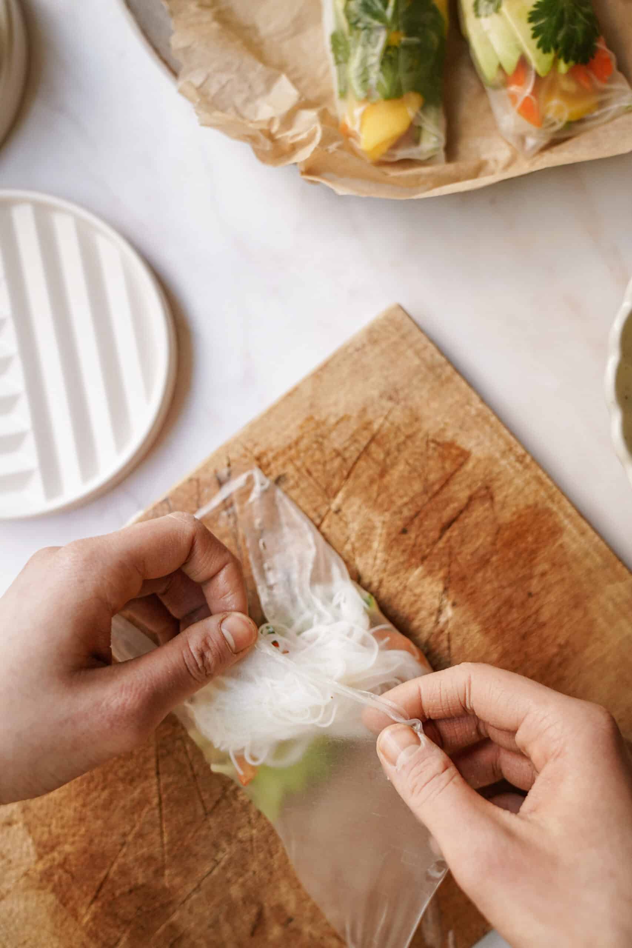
distance camera to the mango slice at (x=387, y=123) (cm): 39.2
direct distance pixel (x=343, y=176)–the mango slice at (x=387, y=123) (cm): 2.8
real distance pixel (x=410, y=261) to pixel (x=215, y=283) (cm): 9.4
pixel (x=343, y=176) depth value (cm): 39.7
